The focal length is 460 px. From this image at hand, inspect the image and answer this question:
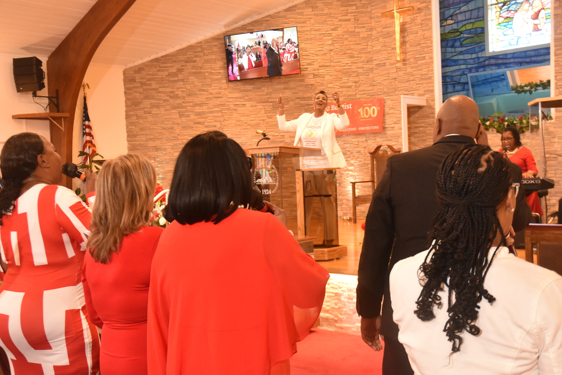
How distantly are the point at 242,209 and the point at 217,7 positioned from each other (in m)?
9.08

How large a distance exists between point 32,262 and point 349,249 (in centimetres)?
474

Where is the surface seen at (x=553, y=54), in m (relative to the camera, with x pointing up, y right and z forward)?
(2.36, 4.85, 8.21)

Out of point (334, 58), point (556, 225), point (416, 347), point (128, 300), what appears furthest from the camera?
point (334, 58)

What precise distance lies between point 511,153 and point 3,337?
20.2ft

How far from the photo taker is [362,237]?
23.7 feet

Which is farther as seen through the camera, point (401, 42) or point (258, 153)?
point (401, 42)

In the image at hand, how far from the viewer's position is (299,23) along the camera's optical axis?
10.2 m

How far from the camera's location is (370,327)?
5.98 feet

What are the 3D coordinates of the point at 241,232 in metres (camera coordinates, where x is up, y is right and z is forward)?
(-0.13, -0.11, 1.29)

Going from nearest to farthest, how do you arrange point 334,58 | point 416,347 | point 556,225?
point 416,347, point 556,225, point 334,58

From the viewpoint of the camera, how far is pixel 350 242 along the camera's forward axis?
269 inches

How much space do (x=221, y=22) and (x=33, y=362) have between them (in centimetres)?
932

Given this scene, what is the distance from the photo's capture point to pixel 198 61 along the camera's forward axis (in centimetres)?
1037

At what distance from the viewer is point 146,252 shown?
5.46 ft

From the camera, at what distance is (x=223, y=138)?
1360mm

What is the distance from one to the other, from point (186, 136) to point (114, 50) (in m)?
2.32

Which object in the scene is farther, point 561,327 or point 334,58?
point 334,58

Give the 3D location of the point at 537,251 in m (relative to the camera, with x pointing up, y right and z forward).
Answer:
(-0.41, 1.65, 2.97)

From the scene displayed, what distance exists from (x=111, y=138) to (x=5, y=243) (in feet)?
28.7

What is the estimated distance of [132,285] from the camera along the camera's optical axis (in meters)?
1.65

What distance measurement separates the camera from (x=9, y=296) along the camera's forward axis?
185cm

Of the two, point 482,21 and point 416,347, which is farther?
point 482,21
